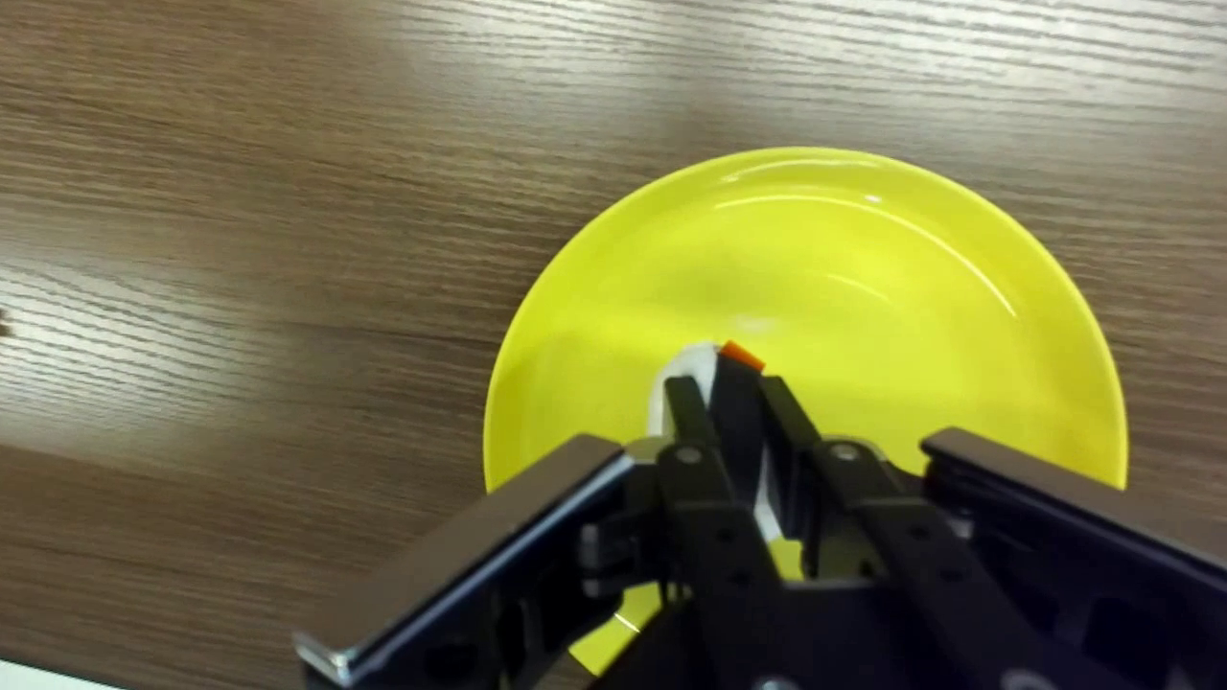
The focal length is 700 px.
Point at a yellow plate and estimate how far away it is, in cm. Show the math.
Location: (891, 288)
Edges: (512, 320), (1094, 316)
Size in pixels = √((1094 − 512)² + (320 − 316)²) = 582 px
Physical size ≈ 16.4 cm
Distance from the camera = focal length × physical size / size in pixels = 700 × 16.4 / 582 = 19.7 cm
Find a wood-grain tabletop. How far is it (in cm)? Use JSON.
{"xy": [239, 317], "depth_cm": 24.9}
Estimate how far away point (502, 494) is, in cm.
11.5
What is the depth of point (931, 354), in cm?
21.7
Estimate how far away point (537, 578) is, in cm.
10.1
